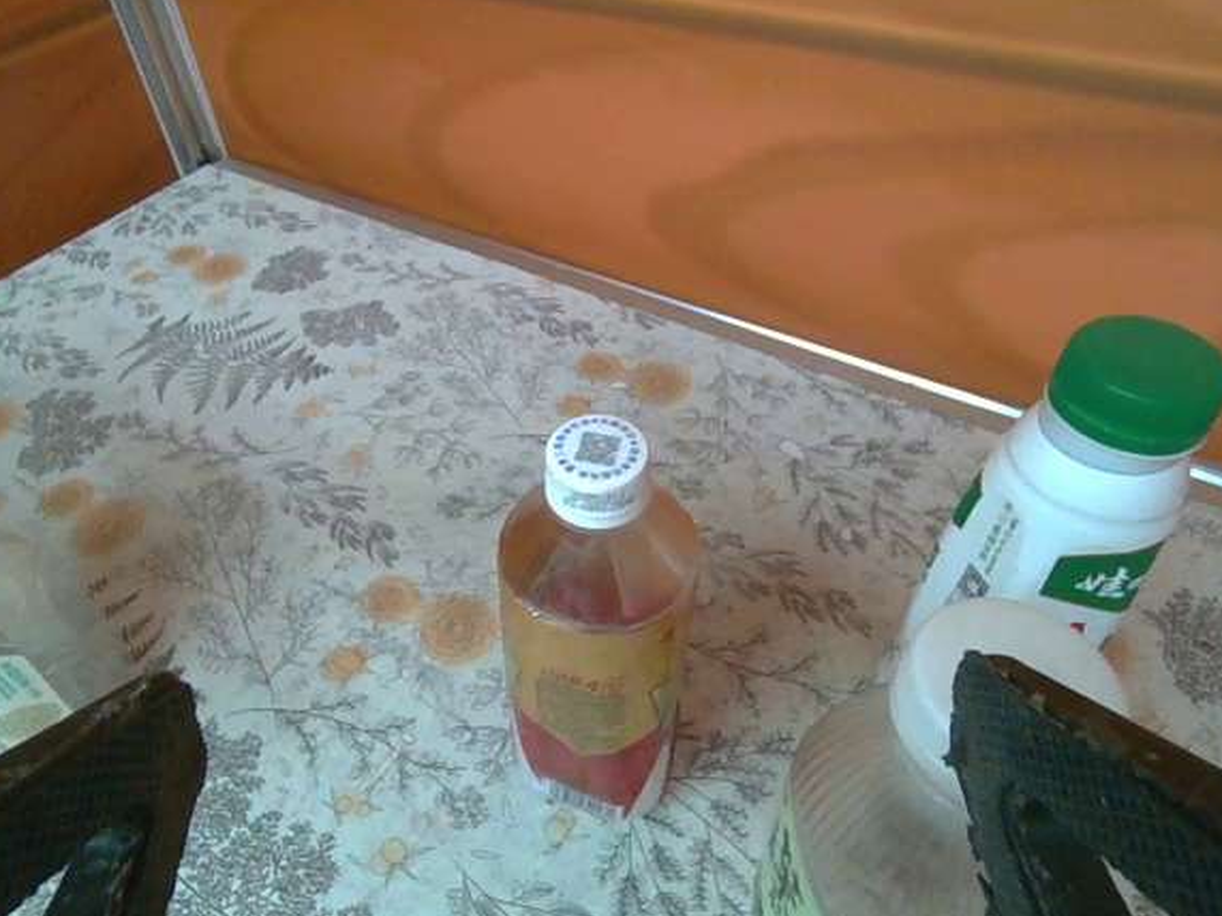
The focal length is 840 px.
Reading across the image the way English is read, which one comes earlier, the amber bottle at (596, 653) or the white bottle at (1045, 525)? The amber bottle
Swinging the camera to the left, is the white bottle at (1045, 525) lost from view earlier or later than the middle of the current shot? Earlier
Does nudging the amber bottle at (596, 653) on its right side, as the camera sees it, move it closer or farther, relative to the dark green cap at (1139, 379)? Farther
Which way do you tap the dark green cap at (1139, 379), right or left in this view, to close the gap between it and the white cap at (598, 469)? Left
